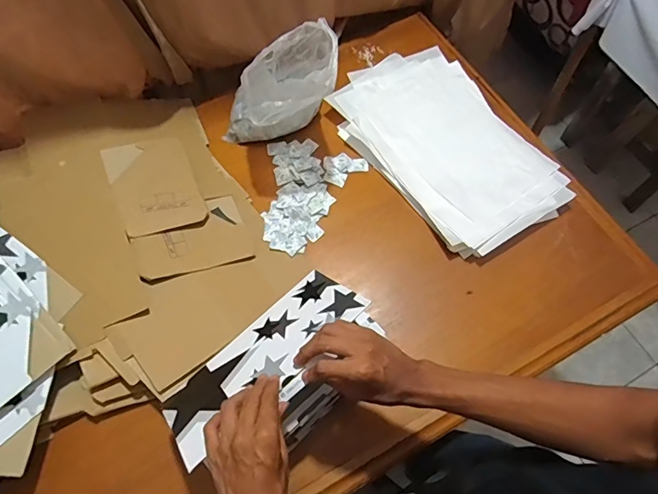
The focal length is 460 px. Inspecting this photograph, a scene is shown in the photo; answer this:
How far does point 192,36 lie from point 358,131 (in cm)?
34.0

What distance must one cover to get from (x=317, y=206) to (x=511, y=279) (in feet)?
1.19

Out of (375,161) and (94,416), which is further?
(375,161)

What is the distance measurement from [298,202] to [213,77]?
0.38m

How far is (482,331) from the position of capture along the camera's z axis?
758 millimetres

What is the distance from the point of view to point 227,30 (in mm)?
832

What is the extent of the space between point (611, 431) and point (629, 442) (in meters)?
0.01

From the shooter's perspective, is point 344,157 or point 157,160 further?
point 344,157

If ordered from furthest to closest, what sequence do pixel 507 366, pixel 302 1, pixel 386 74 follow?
pixel 386 74
pixel 302 1
pixel 507 366

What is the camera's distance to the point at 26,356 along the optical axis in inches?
24.64

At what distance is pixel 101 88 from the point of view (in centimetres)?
84.5

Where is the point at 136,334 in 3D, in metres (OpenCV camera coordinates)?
(-0.289, 0.131, 0.685)

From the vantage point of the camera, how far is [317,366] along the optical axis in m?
0.50

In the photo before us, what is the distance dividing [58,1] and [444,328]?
2.533 feet

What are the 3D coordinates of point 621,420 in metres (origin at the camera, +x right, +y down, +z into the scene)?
(0.266, 0.158, 0.414)

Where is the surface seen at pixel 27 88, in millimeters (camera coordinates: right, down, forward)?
(-511, -269, 773)

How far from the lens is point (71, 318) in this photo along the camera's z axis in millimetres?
681

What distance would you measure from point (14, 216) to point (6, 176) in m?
0.10

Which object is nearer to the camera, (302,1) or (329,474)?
(329,474)

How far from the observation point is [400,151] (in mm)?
868

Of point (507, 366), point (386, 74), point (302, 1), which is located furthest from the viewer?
point (386, 74)

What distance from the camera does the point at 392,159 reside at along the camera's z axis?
859 mm

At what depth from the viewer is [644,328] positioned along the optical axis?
1.51m
